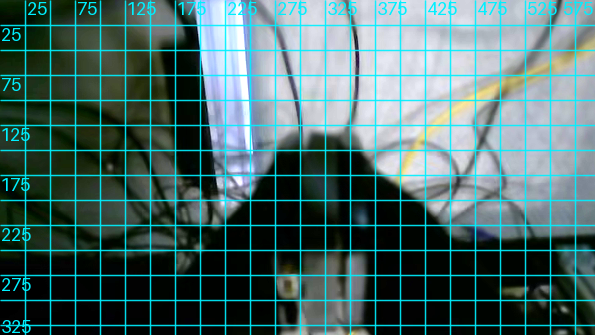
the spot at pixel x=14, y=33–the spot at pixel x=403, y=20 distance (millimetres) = 503
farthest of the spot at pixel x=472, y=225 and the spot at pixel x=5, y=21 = spot at pixel x=472, y=225
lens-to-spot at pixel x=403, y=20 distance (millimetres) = 597
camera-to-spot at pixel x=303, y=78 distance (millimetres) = 636
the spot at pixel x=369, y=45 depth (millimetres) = 613
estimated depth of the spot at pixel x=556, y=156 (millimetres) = 664
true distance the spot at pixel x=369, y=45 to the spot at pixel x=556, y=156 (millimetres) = 326
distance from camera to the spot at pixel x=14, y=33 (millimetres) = 634
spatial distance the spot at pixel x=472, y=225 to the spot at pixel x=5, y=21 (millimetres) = 717
